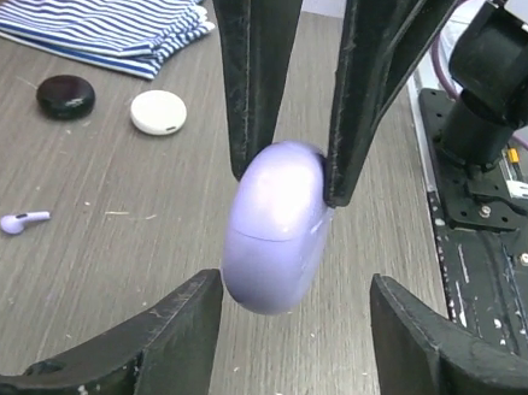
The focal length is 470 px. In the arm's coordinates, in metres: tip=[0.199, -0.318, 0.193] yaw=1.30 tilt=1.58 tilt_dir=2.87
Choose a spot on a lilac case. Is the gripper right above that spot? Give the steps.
Lilac case: pixel (280, 212)
Going straight down, the gripper lands at: (293, 280)
Error right in the picture: about -0.008 m
Error up in the picture: about -0.011 m (measured in the arm's xy plane; from this camera angle, the point appears above the landing spot)
Picture right, in the arm's axes = (cos(yaw), sin(yaw)) = (cos(1.30), sin(1.30)) = (0.267, 0.964)
Picture up, in the arm's axes = (-sin(yaw), cos(yaw)) = (-0.964, 0.267)
Move = error right * picture right + error up * picture up = -0.008 * (0.267, 0.964) + (-0.011) * (-0.964, 0.267) = (0.008, -0.011) m
New position = tip + move = (0.199, -0.318) + (0.008, -0.011) = (0.207, -0.329) m
Distance to move = sqrt(0.008^2 + (-0.011)^2) = 0.014 m
Lined up (within 0.02 m)? 0.014 < 0.02, so yes
